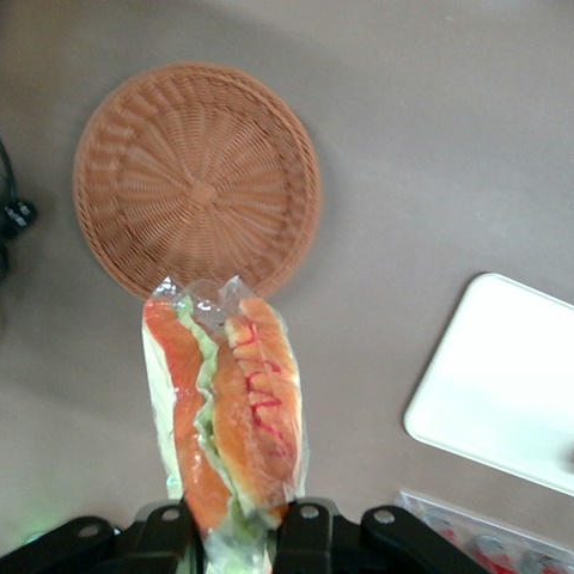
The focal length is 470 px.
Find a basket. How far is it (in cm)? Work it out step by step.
Pixel: (197, 185)
Endpoints: (73, 181), (318, 179)
Size in the image = sqrt((318 - 73)^2 + (181 - 179)^2) = 245 px
Real size: about 29.0 cm
Distance = focal length * real size / size in the image = 470 * 29.0 / 245 = 55.6 cm
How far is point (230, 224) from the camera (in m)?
0.60
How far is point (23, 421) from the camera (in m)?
0.67
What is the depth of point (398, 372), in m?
0.66
